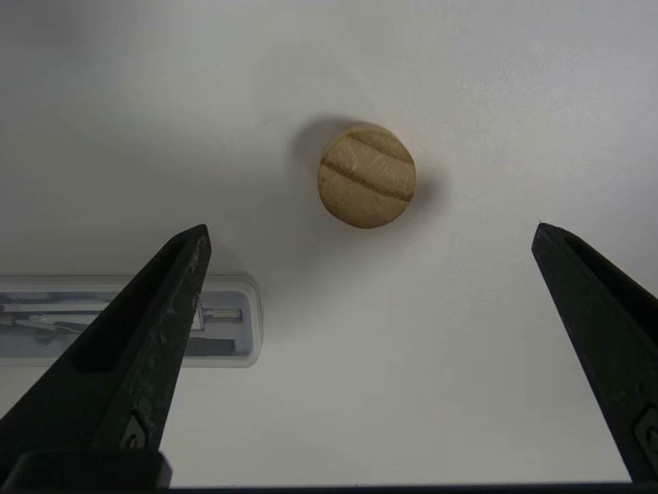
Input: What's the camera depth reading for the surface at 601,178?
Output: 16 centimetres
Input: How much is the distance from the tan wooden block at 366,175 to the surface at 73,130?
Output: 11 centimetres
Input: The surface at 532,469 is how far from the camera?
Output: 21 centimetres
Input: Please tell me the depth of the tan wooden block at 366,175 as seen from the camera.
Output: 14 centimetres
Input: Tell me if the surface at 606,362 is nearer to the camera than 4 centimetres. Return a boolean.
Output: False
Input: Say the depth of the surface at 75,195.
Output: 17 centimetres
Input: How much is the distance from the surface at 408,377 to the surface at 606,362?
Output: 11 centimetres
